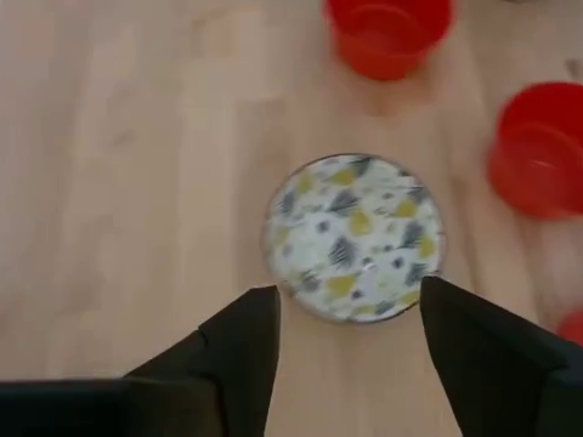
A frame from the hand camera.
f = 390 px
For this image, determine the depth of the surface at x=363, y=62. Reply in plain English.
Along the camera's viewing axis, the surface at x=363, y=62 is 14 inches out.
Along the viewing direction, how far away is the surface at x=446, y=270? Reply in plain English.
In this image, the depth of the surface at x=446, y=270 is roughly 12 inches.
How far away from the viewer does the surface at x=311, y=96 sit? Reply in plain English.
In this image, the depth of the surface at x=311, y=96 is roughly 15 inches.
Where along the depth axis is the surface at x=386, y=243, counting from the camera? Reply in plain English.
The range from the camera to the surface at x=386, y=243 is 12 inches.
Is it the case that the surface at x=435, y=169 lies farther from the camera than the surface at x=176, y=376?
yes
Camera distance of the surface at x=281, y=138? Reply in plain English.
The camera is separated from the surface at x=281, y=138 by 14 inches.
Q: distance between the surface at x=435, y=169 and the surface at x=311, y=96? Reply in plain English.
Between the surface at x=435, y=169 and the surface at x=311, y=96, the distance is 5 inches.
